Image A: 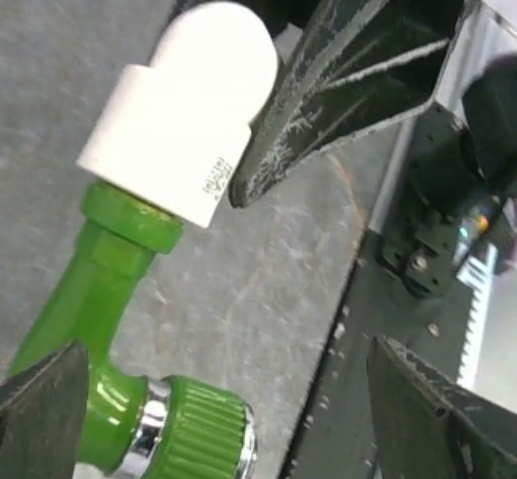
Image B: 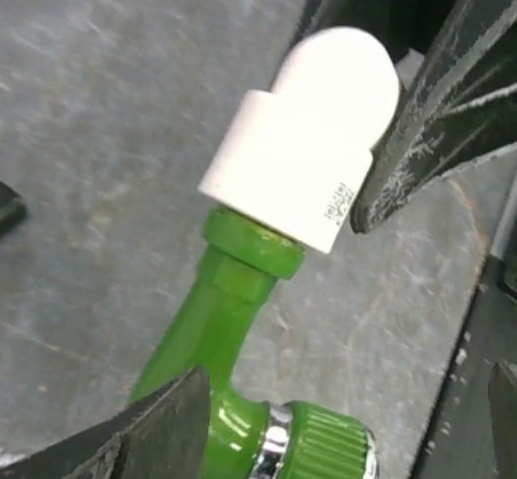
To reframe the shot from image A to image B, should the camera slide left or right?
left
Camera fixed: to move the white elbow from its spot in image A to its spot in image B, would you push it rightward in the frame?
yes
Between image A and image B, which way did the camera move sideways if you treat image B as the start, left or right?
right
